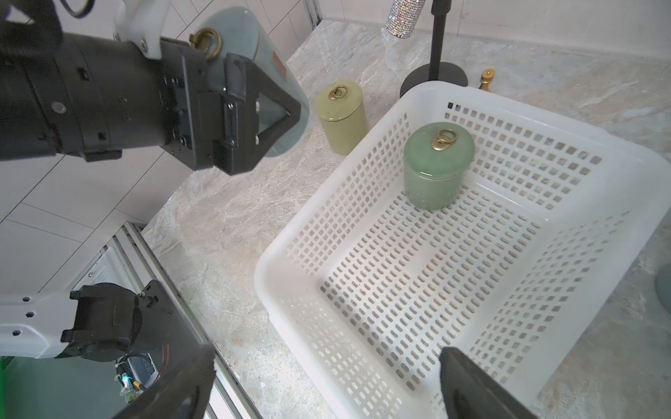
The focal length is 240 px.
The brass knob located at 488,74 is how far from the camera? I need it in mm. 368
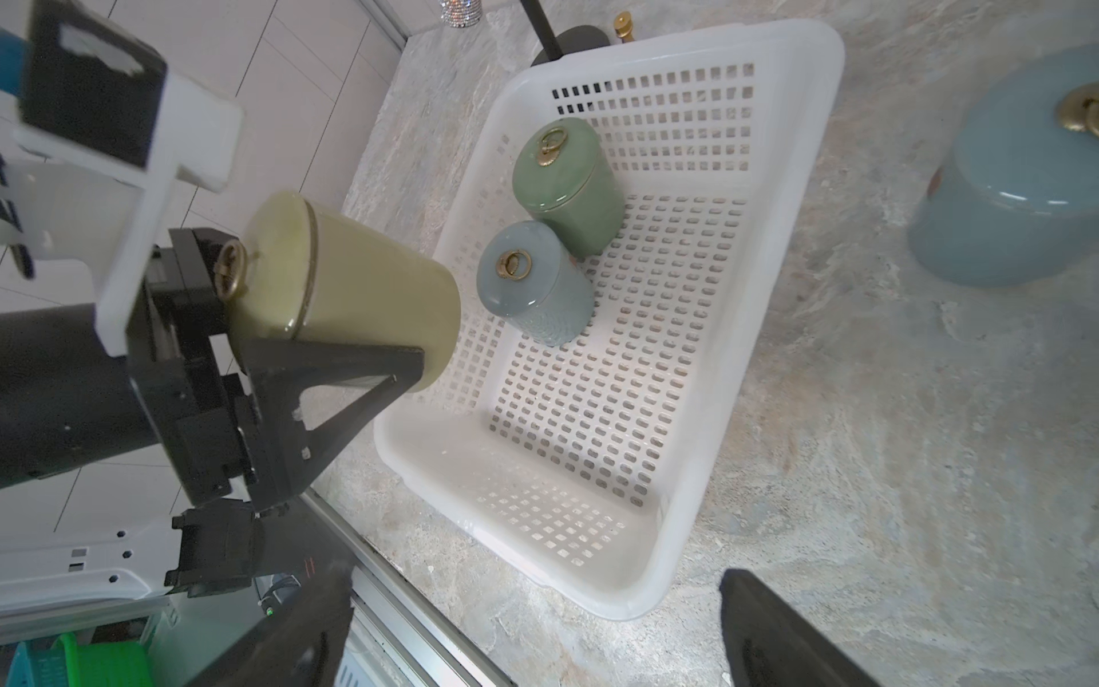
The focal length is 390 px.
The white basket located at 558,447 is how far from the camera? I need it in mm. 366
